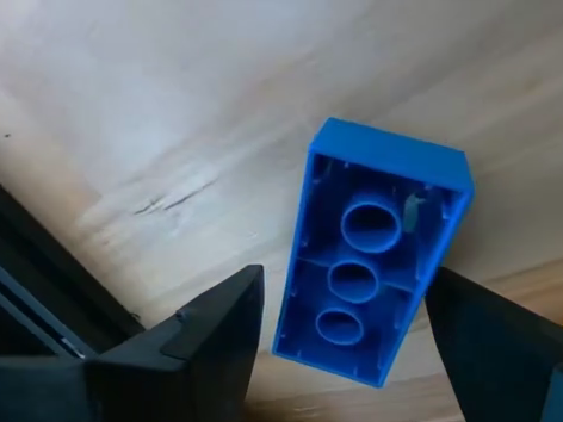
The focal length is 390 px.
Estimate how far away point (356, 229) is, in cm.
8.8
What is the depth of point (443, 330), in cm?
9.5
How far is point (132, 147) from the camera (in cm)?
11.1
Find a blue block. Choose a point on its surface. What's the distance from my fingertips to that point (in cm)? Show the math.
Where the fingertips would meet: pixel (352, 286), depth: about 11.0 cm
Blue block: pixel (372, 268), depth: about 8.9 cm
Ahead = object depth - fingertip depth = 8.9 - 11.0 = -2.1 cm
Right of the fingertips: about 0.3 cm
Down from the fingertips: about -0.7 cm
Total distance = sqrt(ahead^2 + right^2 + down^2) = sqrt((-2.1)^2 + 0.3^2 + (-0.7)^2) = 2.2 cm
